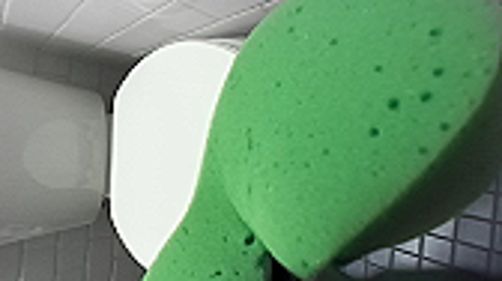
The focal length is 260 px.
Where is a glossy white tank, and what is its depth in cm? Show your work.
Pixel: (52, 121)
Edge pixels: (53, 85), (53, 228)
Size in pixels = 228 − 85 = 143 px
Physical size ≈ 32.1 cm
Depth = focal length × physical size ÷ size in pixels = 260 × 32.1 ÷ 143 = 58.4 cm
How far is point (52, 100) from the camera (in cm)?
56.7
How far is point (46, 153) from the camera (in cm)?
53.9
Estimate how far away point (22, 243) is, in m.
0.68
